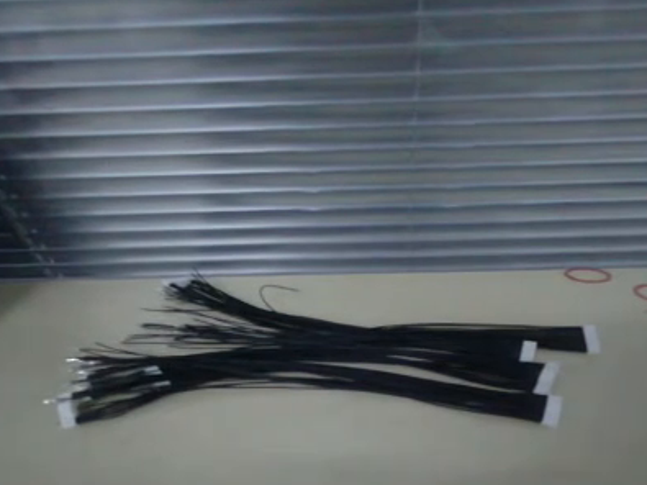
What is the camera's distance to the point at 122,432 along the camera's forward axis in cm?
28.2

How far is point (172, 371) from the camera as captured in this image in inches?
13.49

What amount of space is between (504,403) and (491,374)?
1.28 inches

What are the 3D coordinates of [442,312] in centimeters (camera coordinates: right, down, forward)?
(9.4, 7.4, 40.5)

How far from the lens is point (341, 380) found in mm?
322

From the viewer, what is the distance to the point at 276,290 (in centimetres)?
45.2

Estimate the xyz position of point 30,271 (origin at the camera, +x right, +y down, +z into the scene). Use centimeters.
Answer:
(-27.2, 3.9, 49.9)

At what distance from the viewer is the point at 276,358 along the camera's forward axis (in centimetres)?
35.1

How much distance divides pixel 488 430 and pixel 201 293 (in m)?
0.283

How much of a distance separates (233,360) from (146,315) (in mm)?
111

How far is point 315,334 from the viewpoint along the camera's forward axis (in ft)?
1.245

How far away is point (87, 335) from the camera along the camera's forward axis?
0.400 metres

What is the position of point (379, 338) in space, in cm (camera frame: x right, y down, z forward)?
(4.0, 9.2, 36.9)

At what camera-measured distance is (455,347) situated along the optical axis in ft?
1.149

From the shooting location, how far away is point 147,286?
46.7 cm
